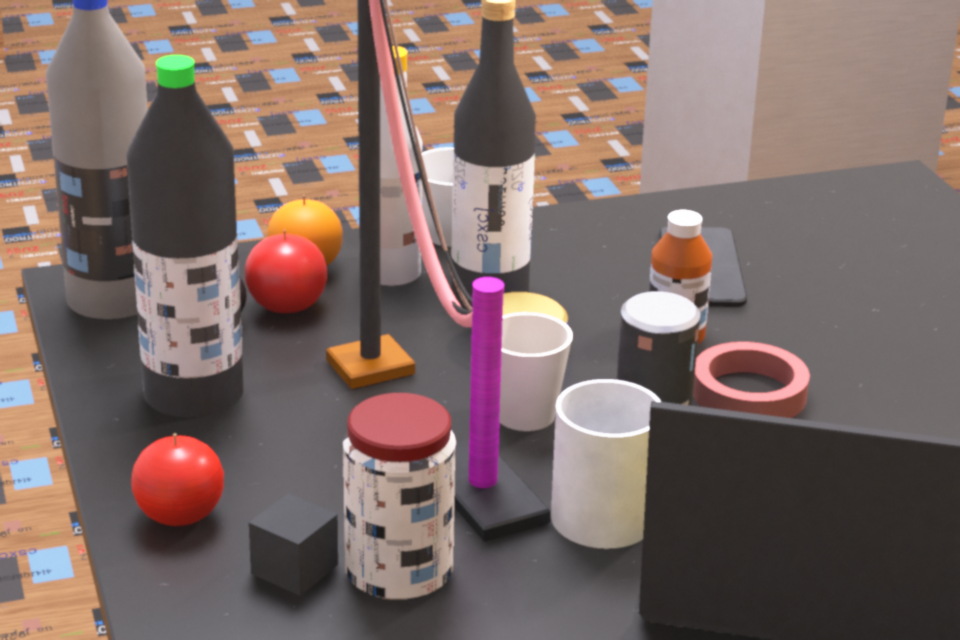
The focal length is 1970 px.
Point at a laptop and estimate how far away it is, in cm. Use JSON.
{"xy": [799, 528], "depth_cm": 138.1}
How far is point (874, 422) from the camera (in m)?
1.727
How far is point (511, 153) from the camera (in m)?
1.811
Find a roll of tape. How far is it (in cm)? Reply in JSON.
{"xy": [752, 363], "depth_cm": 179.2}
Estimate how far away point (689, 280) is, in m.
1.799
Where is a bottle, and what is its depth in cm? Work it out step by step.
Location: (185, 250)
Edges: (175, 55), (193, 416)
Apparent span = √((193 − 175)² + (416 − 55)²) = 361 px
Physical span ≈ 31.7 cm
Distance = focal length × physical span / apparent span = 1970 × 31.7 / 361 = 173.0 cm
